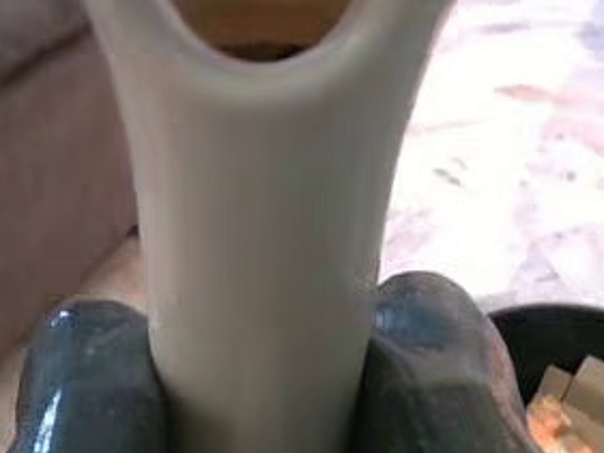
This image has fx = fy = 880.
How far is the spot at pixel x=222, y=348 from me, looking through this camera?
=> 3.0 inches.
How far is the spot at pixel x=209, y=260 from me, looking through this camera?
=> 2.7 inches.
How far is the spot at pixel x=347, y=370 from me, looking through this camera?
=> 3.2 inches.
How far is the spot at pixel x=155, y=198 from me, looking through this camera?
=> 2.7 inches.
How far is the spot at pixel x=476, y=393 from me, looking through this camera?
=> 3.0 inches.
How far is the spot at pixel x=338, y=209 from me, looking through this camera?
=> 2.7 inches.
